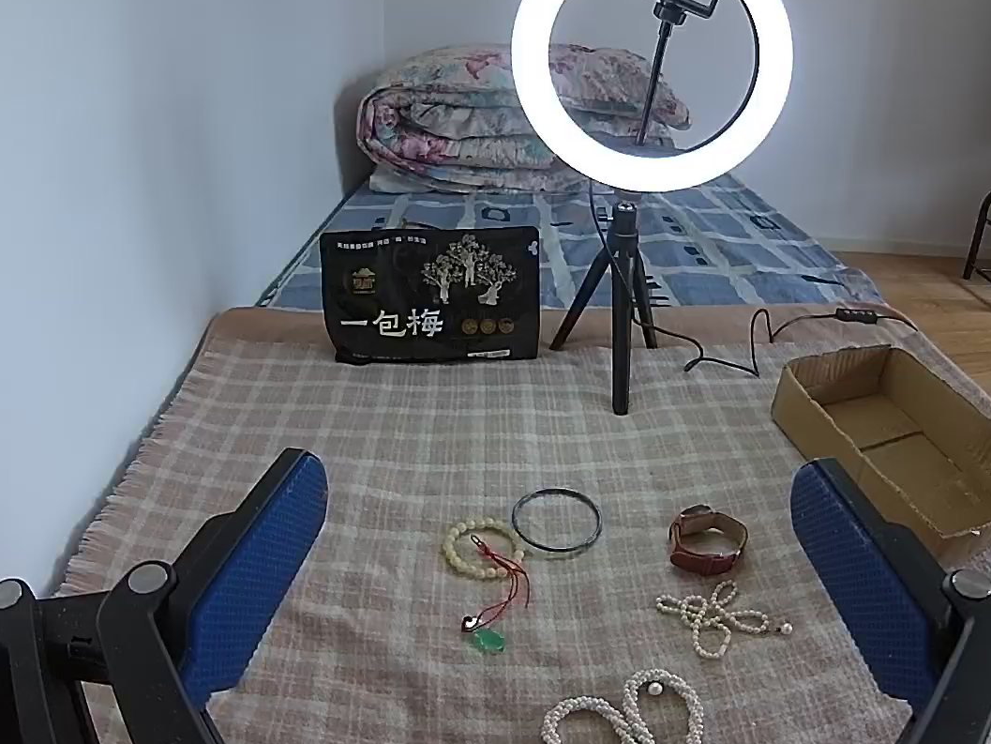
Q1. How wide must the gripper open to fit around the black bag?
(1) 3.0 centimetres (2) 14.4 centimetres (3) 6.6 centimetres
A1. (2)

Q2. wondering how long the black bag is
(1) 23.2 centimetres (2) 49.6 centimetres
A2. (1)

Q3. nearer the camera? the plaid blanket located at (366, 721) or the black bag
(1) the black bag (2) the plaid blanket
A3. (2)

